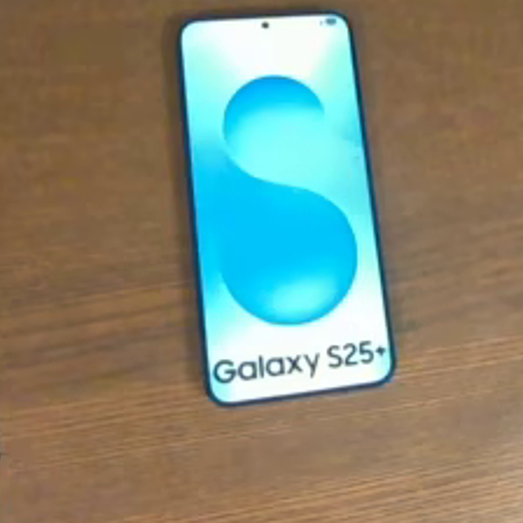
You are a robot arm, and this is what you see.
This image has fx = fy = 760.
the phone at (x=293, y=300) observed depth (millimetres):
305
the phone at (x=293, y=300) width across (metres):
0.075
